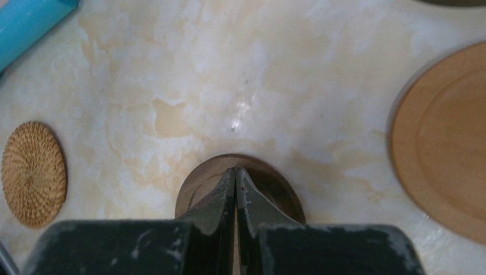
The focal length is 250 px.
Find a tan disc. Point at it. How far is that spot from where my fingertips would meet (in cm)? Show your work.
Where the fingertips would meet: at (236, 173), depth ≈ 14.9 cm
Tan disc: at (34, 177), depth ≈ 24.4 cm
Ahead = object depth − fingertip depth = 24.4 − 14.9 = 9.5 cm
Right of the fingertips ≈ -20.4 cm
Down from the fingertips ≈ 1.8 cm
Total distance = √(ahead² + right² + down²) = √(9.5² + (-20.4)² + 1.8²) = 22.6 cm
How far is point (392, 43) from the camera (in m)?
0.125
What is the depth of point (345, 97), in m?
0.134
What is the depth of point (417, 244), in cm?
12.0
